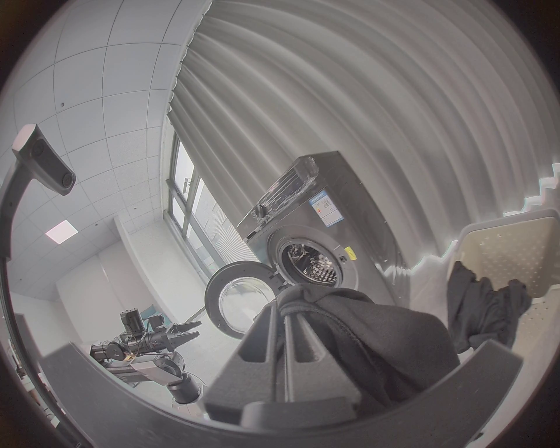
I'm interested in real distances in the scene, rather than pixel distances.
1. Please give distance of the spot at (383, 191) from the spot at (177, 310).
~437 centimeters.
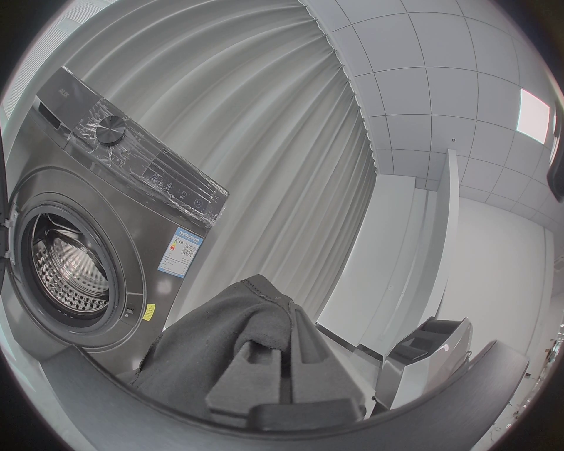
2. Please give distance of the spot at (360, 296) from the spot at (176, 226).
~238 centimeters.
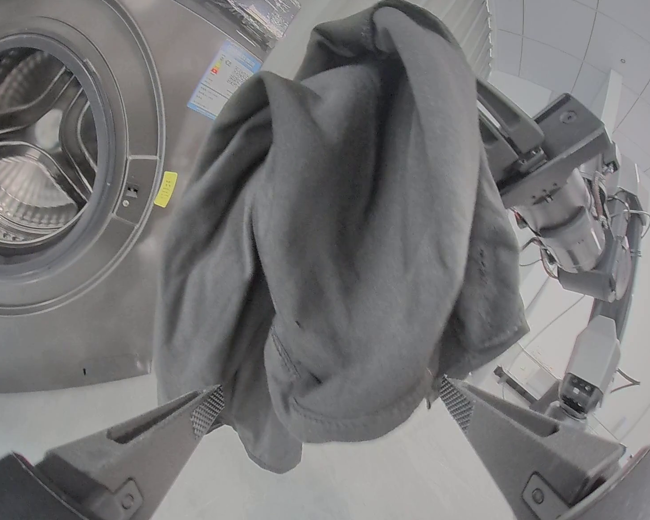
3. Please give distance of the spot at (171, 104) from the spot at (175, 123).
~3 centimeters.
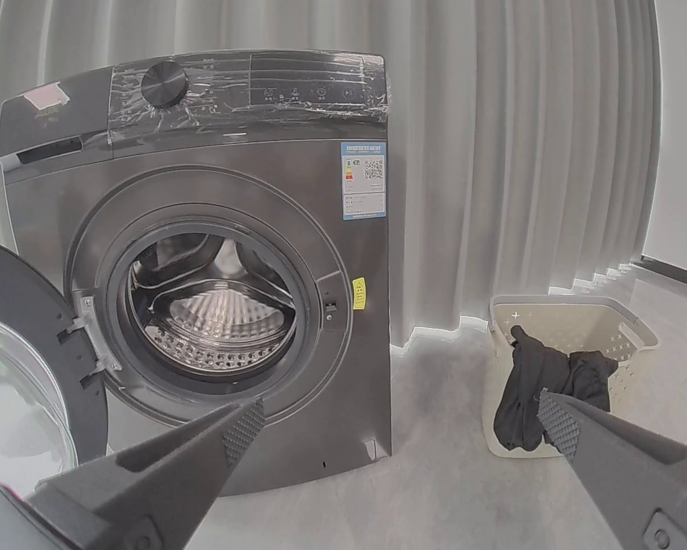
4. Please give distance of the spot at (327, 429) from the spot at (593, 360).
~53 centimeters.
